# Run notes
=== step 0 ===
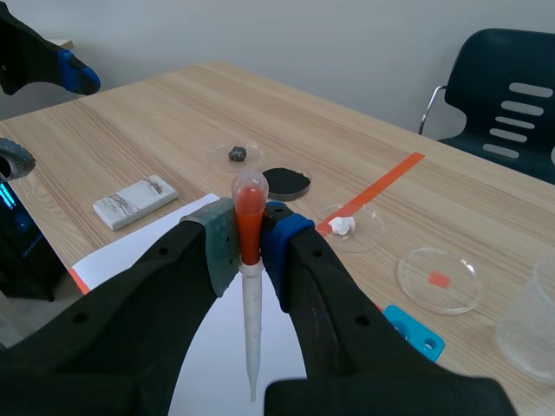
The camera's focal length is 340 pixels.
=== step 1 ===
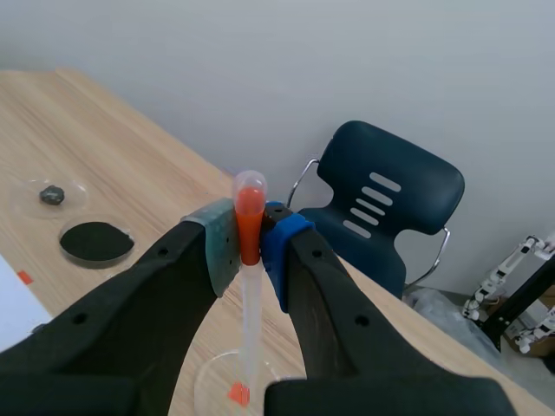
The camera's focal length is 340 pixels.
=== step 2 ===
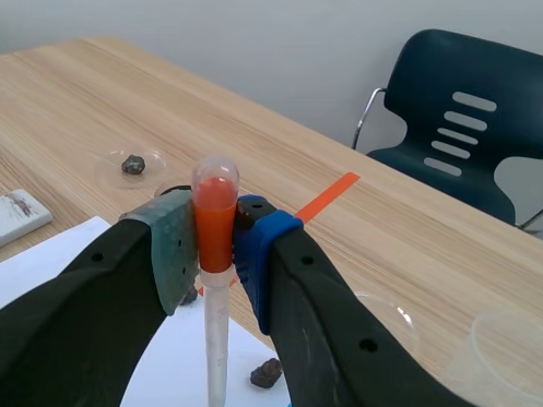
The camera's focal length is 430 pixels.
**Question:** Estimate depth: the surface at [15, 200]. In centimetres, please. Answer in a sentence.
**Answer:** The depth at the surface at [15, 200] is 47.3 cm.

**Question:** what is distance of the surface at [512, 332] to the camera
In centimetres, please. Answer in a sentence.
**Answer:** The depth at the surface at [512, 332] is 34.3 cm.

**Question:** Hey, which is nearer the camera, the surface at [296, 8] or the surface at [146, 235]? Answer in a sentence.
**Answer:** Between the surface at [296, 8] and the surface at [146, 235], the one more in the foreground is the surface at [146, 235].

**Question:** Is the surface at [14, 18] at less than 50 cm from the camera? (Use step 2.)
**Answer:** no

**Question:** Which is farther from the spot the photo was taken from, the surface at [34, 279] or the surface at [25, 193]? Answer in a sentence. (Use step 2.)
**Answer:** Between the surface at [25, 193] and the surface at [34, 279], the one that lies farther from the camera is the surface at [25, 193].

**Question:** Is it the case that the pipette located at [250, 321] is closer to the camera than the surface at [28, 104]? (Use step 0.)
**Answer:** yes

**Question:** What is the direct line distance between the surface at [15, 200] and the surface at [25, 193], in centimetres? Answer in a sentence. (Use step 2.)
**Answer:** In the real scene, the surface at [15, 200] and the surface at [25, 193] are separated by 1.4 cm, point to point.

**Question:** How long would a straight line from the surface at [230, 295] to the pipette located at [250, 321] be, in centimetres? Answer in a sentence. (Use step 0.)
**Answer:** The direct distance between the surface at [230, 295] and the pipette located at [250, 321] works out to 25.4 cm.

